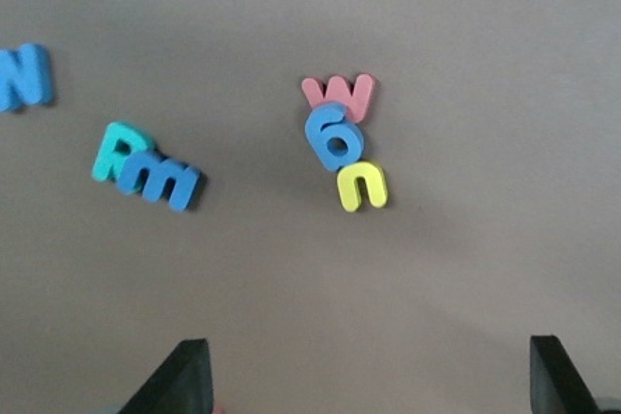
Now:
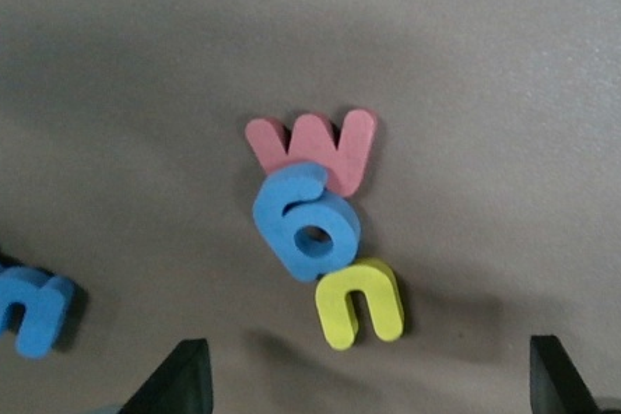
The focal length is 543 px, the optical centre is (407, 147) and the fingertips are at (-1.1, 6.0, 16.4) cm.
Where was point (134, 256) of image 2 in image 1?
[235, 155]
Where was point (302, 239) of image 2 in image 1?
[331, 146]
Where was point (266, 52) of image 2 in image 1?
[312, 41]
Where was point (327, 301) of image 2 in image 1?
[344, 182]
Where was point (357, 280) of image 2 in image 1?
[361, 171]
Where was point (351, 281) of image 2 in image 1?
[358, 171]
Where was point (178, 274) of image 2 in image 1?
[259, 166]
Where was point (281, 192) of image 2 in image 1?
[320, 117]
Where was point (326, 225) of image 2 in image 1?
[344, 138]
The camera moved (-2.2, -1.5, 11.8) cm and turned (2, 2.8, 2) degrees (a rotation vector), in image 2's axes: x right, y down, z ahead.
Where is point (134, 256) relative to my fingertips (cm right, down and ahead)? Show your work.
Match in image 1: (235, 155)
Lens distortion: small
Corrected for the turn = (235, 155) rotated by (-2, -2.8, -2) degrees = (206, 181)
Shift in y = 181 - 256 = -75 px
Pixels from centre = 181 - 147 = 34 px
Depth = (focal length * move down - pixels from centre * move ahead) / shift = (543 * (-1.5) - 34 * 11.8) / (-75) = (-814.5 - 401.2) / (-75) = -1215.7 / (-75) = 16.2 cm
Right of the camera = (x - centre x) * depth / focal length = (134 - 407) * 16.2 / 543 = -8.1 cm
Down from the camera = (y - centre y) * depth / focal length = (256 - 147) * 16.2 / 543 = 3.3 cm
Offset = (right, down, depth) - fingertips = (-8.1, 3.3, 16.2) - (-1.1, 6.0, 16.4) = (-7.0, -2.7, -0.2) cm
Would closing now pinch that exact spot? no
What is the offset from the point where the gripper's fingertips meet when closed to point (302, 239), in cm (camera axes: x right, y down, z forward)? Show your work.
Match in image 1: (331, 146)
Lens distortion: small
Corrected for the turn = (331, 146) rotated by (-2, -2.8, -2) degrees = (304, 168)
Shift in y = 168 - 239 = -71 px
Pixels from centre = 168 - 147 = 21 px
Depth = (focal length * move down - pixels from centre * move ahead) / shift = (543 * (-1.5) - 21 * 11.8) / (-71) = (-814.5 - 247.8) / (-71) = -1062.3 / (-71) = 15.0 cm
Right of the camera = (x - centre x) * depth / focal length = (302 - 407) * 15.0 / 543 = -2.9 cm
Down from the camera = (y - centre y) * depth / focal length = (239 - 147) * 15.0 / 543 = 2.5 cm
Offset = (right, down, depth) - fingertips = (-2.9, 2.5, 15.0) - (-1.1, 6.0, 16.4) = (-1.8, -3.5, -1.4) cm
Would closing now pinch that exact spot? no
